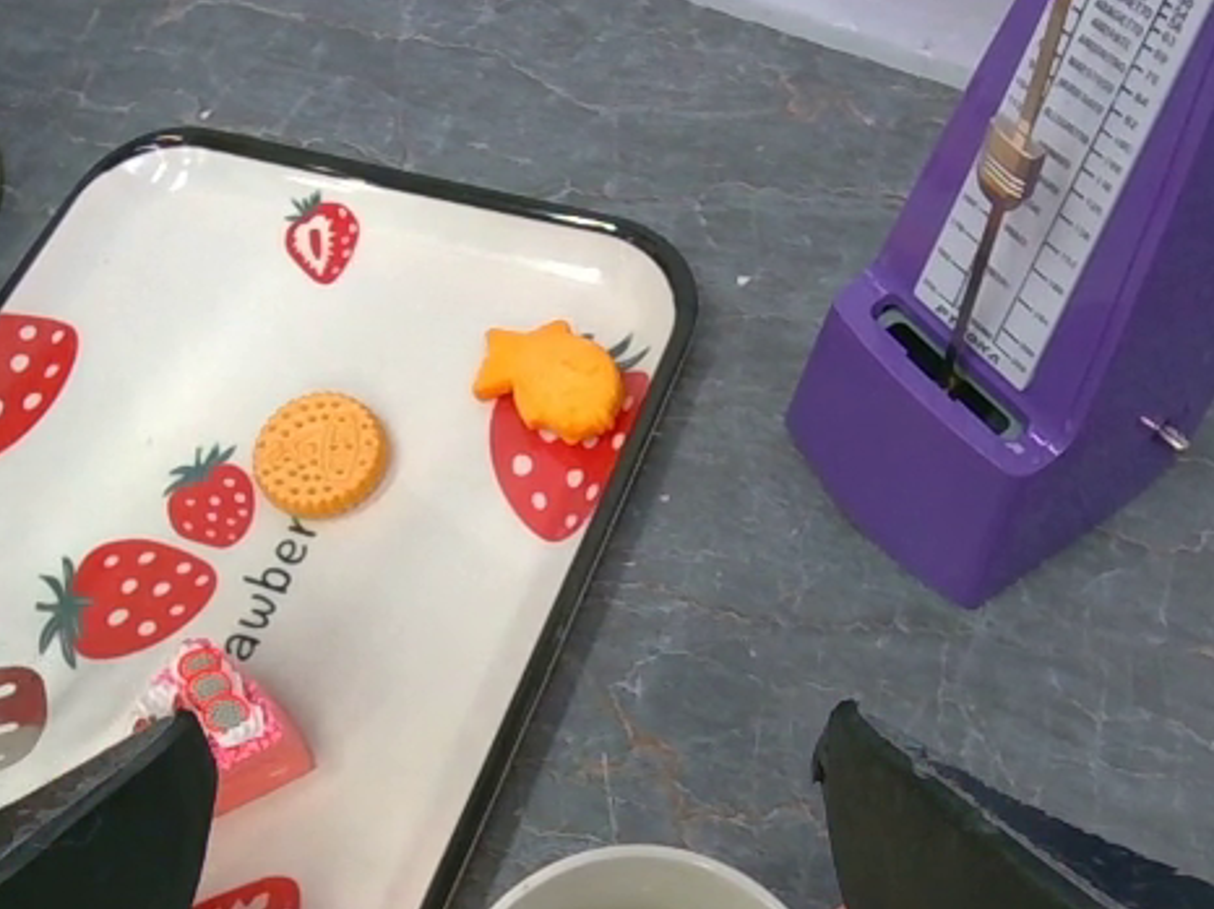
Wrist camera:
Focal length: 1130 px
Which side of the biscuit, right or left as the camera sees it, would you poke so that it slides closer to the orange star pastry? Answer: Left
For someone facing the lens head-on, which arm, right or left, could reach the biscuit without crossing their body? Answer: Right
